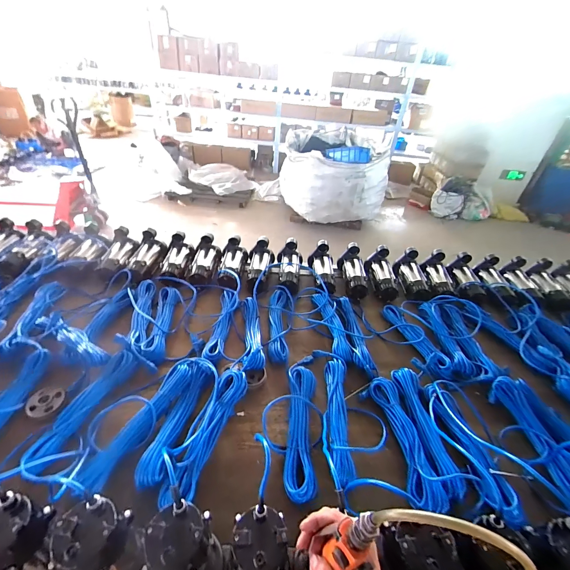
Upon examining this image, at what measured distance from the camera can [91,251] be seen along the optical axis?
51.07 inches

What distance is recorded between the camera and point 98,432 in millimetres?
758

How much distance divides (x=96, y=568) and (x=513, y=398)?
1.13 m

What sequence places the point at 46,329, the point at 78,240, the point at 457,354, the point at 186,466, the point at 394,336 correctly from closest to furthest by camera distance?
the point at 186,466, the point at 46,329, the point at 457,354, the point at 394,336, the point at 78,240

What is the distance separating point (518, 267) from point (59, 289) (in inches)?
87.41

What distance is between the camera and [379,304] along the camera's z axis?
1331mm

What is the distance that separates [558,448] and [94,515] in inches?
44.49

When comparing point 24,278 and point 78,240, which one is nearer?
point 24,278

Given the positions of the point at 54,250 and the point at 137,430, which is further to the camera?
the point at 54,250

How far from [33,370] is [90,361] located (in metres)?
0.16

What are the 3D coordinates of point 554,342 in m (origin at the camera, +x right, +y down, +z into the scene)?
(1.119, 0.239, 1.203)

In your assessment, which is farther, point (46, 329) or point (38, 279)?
point (38, 279)

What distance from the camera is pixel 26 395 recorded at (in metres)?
0.81

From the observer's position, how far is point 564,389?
102.9 centimetres

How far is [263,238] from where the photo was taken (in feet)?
4.45

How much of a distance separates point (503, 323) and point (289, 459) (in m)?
1.17

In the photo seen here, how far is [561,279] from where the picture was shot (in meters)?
1.71

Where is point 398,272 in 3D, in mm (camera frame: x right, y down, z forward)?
(577, -63, 1477)

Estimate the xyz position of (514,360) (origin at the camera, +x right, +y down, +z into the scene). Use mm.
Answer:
(935, 307, 1182)

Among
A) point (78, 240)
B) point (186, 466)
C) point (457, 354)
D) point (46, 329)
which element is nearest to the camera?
point (186, 466)

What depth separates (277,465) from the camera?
737mm

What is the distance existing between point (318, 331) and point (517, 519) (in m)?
0.72

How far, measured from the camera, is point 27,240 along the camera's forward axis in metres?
1.31
